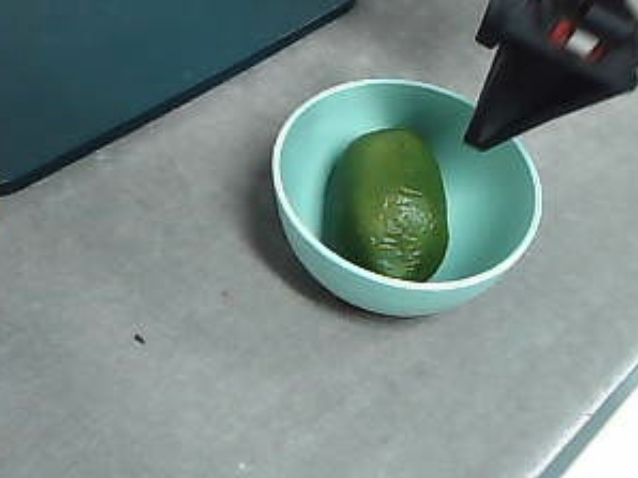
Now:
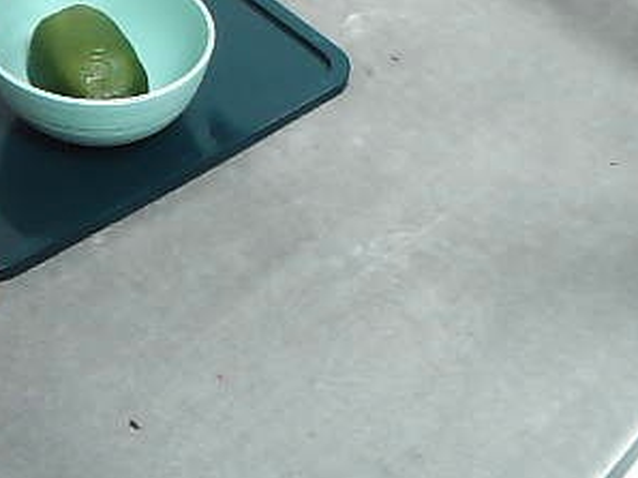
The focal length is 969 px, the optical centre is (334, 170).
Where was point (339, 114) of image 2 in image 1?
[346, 32]
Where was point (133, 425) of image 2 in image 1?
[138, 339]
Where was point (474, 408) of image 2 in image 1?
[479, 326]
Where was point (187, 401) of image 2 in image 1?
[191, 317]
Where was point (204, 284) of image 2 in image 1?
[208, 201]
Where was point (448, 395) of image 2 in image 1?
[453, 314]
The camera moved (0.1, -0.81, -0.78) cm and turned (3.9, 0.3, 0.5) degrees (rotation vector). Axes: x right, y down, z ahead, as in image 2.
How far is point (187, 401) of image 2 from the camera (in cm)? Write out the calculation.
Same point in image 1: (191, 317)
Lens distortion: small
Corrected for the turn = (191, 317) rotated by (-3.9, -0.3, -0.5) degrees = (186, 387)
Disparity in y = 387 − 401 = -14 px
Pixels from centre = 387 − 170 = 217 px
Depth = (focal length × move down − pixels from centre × move ahead) / disparity = (969 × (-0.81) − 217 × (-0.78)) / (-14) = (-784.89 − (-169.26)) / (-14) = -615.63 / (-14) = 44.0 cm
